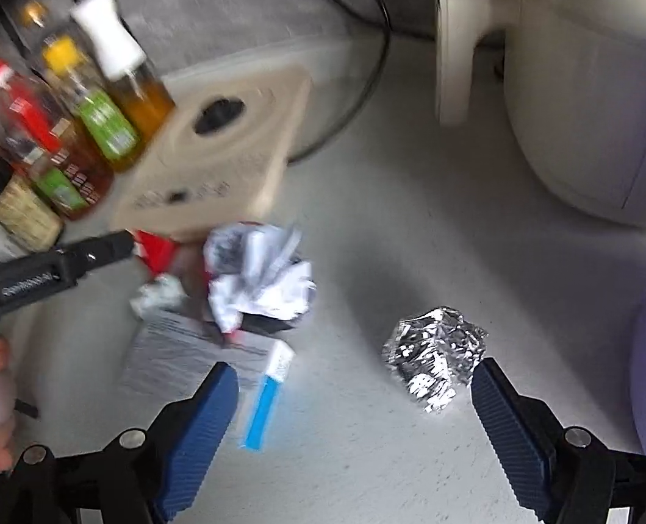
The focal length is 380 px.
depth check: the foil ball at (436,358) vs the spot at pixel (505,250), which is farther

spot at pixel (505,250)

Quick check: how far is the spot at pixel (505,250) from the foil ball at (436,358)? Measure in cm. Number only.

10

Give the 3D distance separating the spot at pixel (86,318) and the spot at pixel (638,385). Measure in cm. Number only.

40

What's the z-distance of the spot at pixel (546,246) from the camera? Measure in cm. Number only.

21

